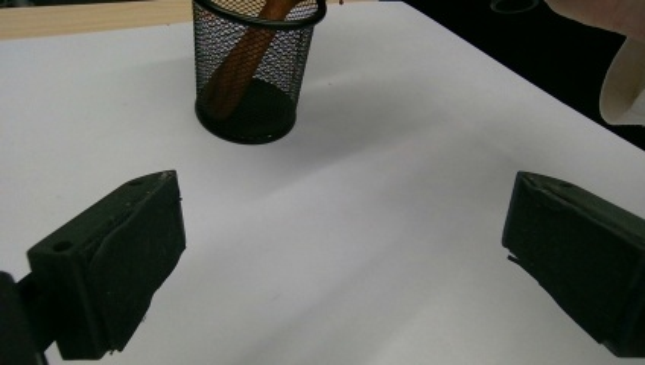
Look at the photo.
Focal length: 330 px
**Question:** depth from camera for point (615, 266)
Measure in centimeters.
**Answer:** Around 6.1 centimeters.

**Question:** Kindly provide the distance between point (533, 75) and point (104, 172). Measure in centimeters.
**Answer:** It's about 60.5 centimeters.

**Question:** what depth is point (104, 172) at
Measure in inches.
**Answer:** Close to 8.3 inches.

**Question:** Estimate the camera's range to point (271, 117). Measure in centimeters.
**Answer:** The depth is 25.2 centimeters.

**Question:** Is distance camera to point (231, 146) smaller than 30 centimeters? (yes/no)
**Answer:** yes

